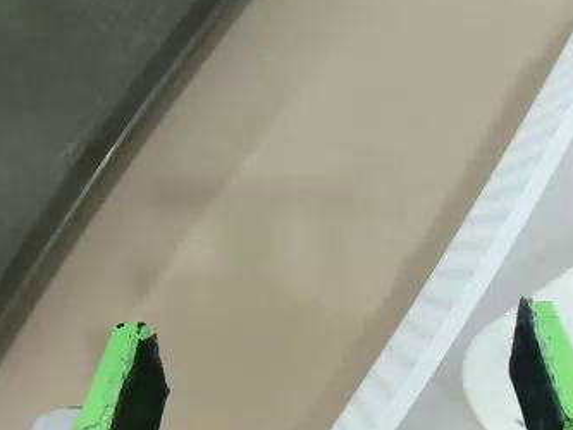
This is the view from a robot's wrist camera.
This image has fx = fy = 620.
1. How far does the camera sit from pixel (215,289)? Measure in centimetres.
Approx. 24.9 centimetres
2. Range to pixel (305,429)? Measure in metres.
Approx. 0.250 metres
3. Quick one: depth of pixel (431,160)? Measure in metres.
Approx. 0.256 metres
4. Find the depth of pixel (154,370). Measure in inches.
Approx. 5.3 inches
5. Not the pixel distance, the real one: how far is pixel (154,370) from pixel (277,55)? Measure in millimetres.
Approx. 158 millimetres
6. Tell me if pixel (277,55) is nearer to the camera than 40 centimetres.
Yes
